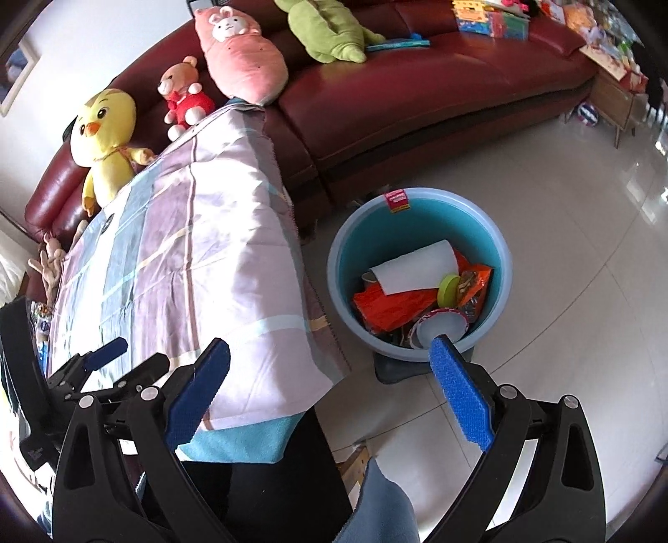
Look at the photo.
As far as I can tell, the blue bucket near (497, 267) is 27 centimeters from the camera.
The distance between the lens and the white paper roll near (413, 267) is 35 centimeters.
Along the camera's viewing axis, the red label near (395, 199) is 35 centimeters out.
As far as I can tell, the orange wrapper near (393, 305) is 32 centimeters from the camera.
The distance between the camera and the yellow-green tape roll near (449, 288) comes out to 33 centimeters.
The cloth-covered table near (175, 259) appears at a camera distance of 34 centimeters.
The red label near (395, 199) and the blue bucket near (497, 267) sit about 17 centimeters from each other.
